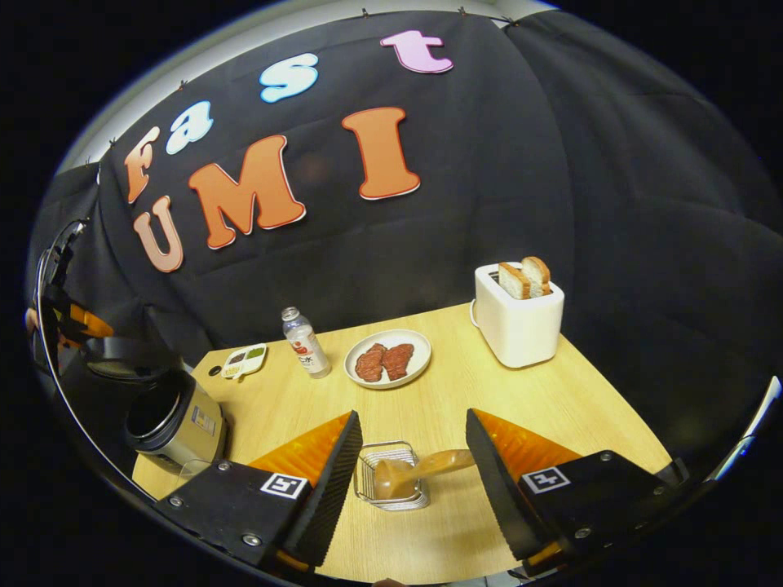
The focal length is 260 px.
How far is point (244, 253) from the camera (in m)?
0.661
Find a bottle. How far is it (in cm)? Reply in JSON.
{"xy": [298, 331], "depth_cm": 50.9}
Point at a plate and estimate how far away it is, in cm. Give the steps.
Pixel: (392, 337)
Endpoints: (346, 371), (431, 347)
Apparent span = sqrt((431 - 346)^2 + (371 - 347)^2) = 88 px
True span ≈ 19.5 cm
Depth = focal length * true span / apparent span = 260 * 19.5 / 88 = 57.6 cm
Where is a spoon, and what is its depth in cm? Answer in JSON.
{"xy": [392, 487], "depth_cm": 20.0}
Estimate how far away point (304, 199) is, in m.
0.607
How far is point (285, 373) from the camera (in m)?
0.595
